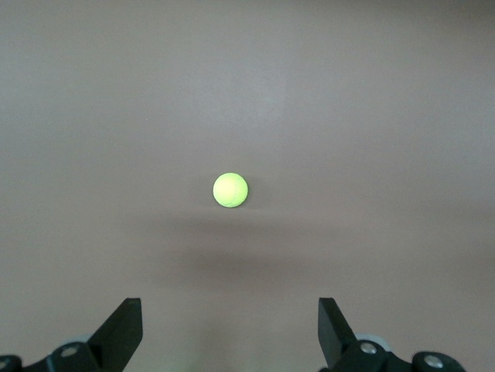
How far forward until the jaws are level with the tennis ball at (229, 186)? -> approx. 0.397 metres
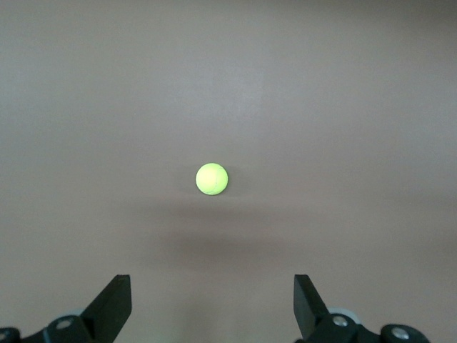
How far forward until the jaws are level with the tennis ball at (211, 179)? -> approx. 0.397 metres
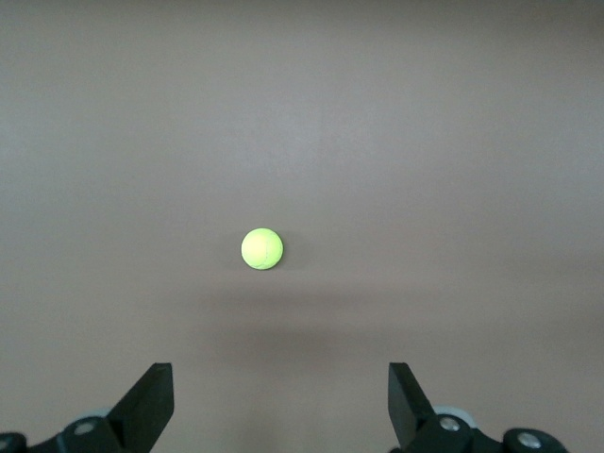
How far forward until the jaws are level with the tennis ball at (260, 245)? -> approx. 0.406 metres
